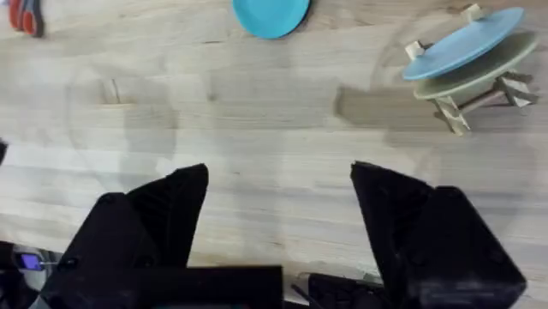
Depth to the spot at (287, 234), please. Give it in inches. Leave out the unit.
20.6
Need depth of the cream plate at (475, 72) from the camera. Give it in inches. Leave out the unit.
11.0
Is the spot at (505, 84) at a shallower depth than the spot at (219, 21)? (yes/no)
Yes
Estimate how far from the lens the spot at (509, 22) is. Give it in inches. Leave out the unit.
10.6
